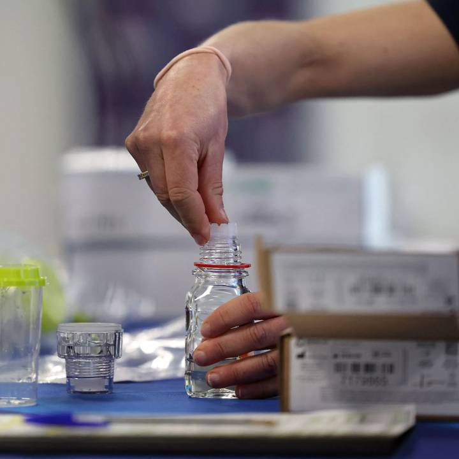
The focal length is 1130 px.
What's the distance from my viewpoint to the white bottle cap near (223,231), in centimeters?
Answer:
Close to 79.1 centimeters.
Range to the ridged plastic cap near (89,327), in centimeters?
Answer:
Somewhere near 75.6 centimeters.
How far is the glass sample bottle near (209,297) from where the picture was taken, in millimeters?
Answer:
Looks like 798 millimeters.
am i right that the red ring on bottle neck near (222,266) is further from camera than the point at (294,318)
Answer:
Yes
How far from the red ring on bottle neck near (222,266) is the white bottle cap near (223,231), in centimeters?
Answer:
roughly 2.5 centimeters
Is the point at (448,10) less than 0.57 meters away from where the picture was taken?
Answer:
No
